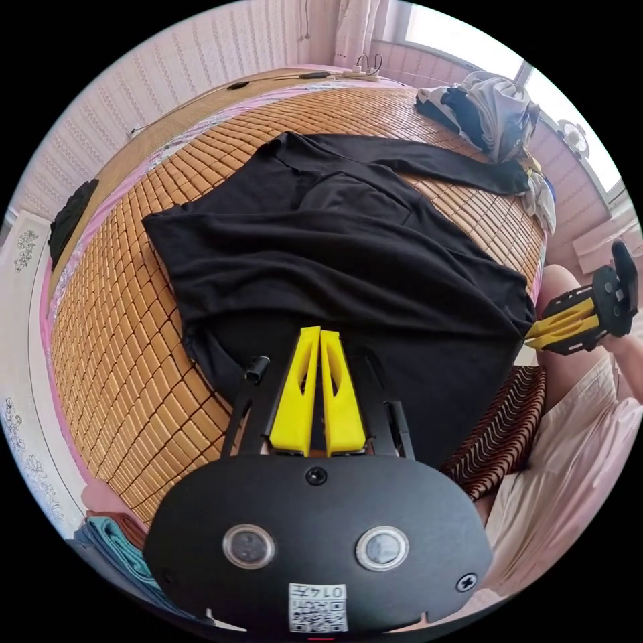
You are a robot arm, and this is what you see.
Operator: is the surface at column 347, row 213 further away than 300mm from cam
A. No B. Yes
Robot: A. No
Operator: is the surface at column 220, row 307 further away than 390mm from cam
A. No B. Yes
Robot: A. No
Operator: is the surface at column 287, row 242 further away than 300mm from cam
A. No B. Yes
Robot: A. No
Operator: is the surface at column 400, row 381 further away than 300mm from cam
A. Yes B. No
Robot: B. No
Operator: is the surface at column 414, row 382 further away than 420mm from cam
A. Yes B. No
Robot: B. No
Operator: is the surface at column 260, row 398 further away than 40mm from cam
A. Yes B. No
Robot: A. Yes
